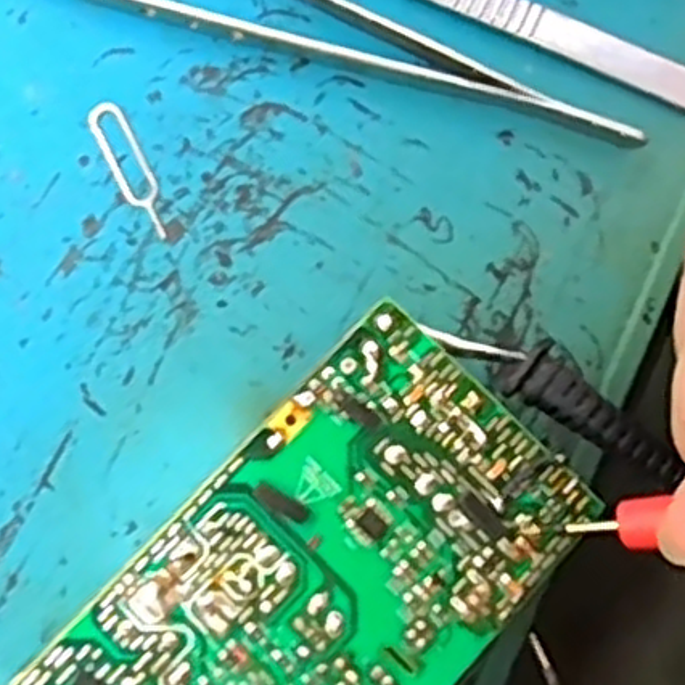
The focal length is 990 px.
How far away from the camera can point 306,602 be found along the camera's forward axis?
19.0 centimetres

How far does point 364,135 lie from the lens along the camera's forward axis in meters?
0.217

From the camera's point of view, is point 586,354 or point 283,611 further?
point 586,354

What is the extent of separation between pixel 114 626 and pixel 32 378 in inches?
2.14

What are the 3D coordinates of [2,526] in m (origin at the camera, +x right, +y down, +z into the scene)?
(-0.070, 0.037, 0.208)

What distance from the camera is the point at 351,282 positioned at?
0.216m

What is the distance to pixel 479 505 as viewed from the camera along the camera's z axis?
0.193m

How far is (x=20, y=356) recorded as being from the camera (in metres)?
0.209

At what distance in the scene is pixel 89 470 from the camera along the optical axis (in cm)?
21.0

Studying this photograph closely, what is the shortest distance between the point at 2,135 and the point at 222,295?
0.061 meters

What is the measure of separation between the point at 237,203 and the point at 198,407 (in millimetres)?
44

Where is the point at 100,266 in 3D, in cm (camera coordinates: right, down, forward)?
(-5.3, -1.7, 21.2)

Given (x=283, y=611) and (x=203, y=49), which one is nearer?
(x=283, y=611)

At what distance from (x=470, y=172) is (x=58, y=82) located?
0.310 feet

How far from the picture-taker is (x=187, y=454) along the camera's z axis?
0.695ft

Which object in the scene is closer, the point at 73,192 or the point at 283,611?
the point at 283,611

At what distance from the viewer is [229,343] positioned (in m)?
0.213

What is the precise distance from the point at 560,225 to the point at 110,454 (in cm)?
10.9

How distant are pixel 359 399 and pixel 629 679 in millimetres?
86

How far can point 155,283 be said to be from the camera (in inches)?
8.37

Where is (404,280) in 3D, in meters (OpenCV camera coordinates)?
(0.013, -0.014, 0.216)
